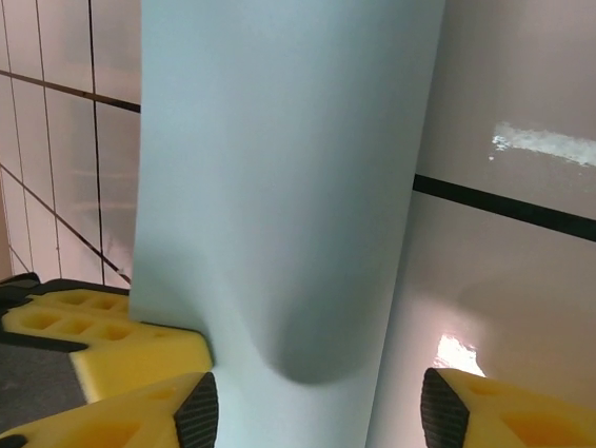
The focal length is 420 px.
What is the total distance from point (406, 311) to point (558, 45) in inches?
2.69

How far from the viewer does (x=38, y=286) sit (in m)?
0.16

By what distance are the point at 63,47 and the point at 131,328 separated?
0.727ft

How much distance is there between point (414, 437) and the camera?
0.370 ft

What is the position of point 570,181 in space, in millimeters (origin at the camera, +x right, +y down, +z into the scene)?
(53, -8, 78)

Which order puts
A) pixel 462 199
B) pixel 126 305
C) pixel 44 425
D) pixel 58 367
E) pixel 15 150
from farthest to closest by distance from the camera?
pixel 15 150 > pixel 126 305 > pixel 58 367 > pixel 462 199 > pixel 44 425

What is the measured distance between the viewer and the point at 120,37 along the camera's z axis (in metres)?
0.21

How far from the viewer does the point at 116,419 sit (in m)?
0.07

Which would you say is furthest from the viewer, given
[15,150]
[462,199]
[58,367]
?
[15,150]

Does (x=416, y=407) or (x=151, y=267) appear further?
(x=151, y=267)

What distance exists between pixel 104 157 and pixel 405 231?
20.4 cm

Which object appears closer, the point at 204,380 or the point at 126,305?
the point at 204,380

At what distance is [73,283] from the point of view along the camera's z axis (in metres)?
0.17

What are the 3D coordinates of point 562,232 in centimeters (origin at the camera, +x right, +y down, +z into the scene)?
(5.3, 0.2, 8.0)

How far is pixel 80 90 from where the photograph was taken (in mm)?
260

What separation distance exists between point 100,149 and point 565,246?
0.24 metres

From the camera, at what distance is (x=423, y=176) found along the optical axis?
10.1cm

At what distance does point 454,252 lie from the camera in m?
0.10

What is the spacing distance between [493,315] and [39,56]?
351 mm

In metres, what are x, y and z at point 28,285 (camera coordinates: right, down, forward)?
(-0.115, 0.026, 0.179)

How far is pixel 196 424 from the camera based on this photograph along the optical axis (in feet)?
0.26

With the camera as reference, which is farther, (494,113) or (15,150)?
(15,150)

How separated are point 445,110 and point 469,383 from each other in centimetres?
5.9
